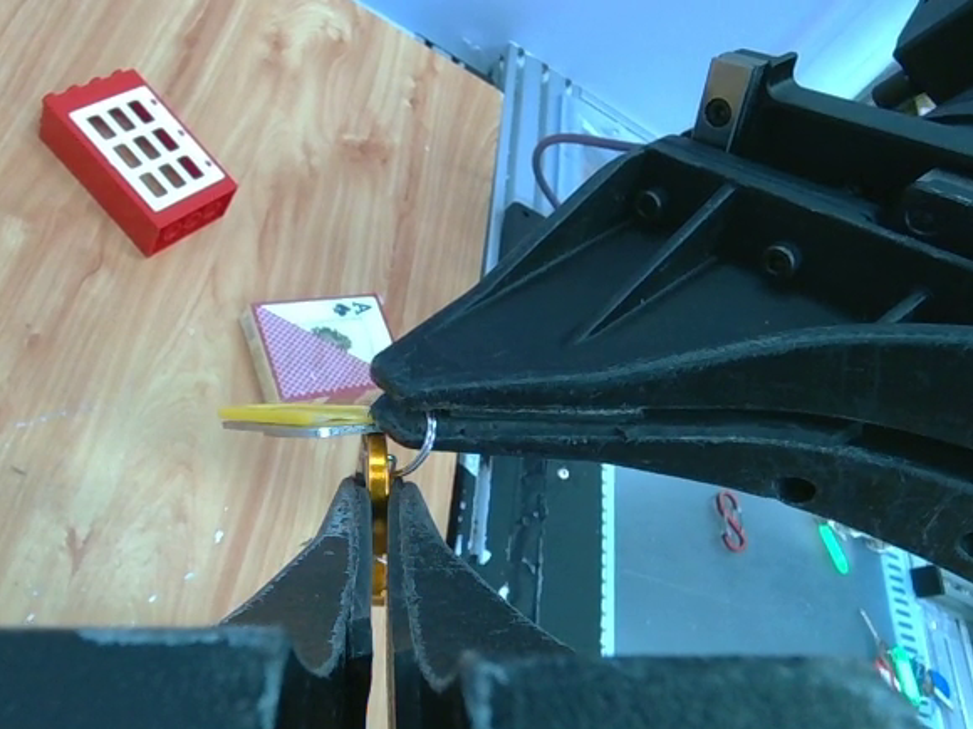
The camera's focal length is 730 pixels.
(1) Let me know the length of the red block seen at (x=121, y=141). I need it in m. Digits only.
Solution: 0.102
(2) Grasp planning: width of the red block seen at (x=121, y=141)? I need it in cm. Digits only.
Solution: 6.8
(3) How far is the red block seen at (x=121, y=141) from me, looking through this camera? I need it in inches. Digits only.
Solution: 16.2
